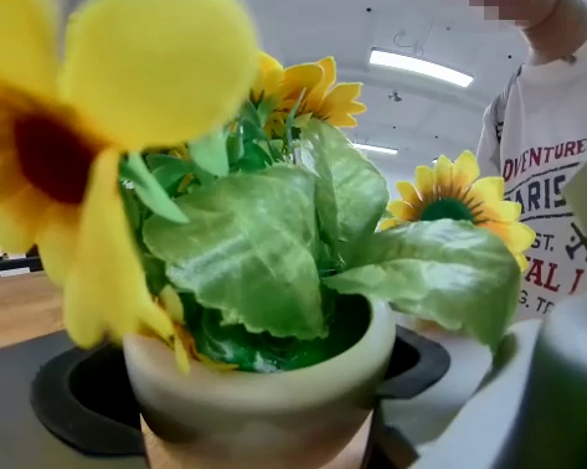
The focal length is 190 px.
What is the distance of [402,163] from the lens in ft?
16.168

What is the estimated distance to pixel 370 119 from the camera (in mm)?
3632

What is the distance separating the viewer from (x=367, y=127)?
3881 mm

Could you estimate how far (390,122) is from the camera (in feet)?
11.846

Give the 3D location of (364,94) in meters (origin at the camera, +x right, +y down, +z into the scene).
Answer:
(1.380, -2.472, 2.901)

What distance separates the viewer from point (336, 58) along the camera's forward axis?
7.204 ft

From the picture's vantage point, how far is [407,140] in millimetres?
4091

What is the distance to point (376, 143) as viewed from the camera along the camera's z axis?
14.287ft

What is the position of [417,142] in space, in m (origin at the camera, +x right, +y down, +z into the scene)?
(3.088, -2.159, 4.019)

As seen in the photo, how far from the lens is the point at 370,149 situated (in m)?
4.298

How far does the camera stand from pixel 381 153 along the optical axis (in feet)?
14.853
